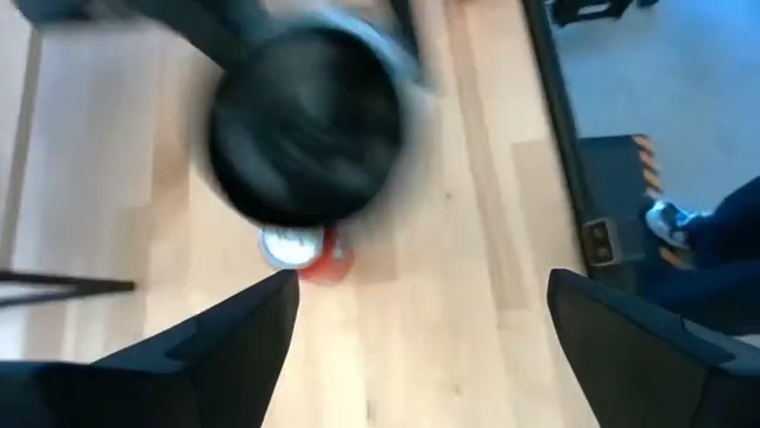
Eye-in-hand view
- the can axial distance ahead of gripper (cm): 17.3
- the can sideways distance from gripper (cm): left: 7.0
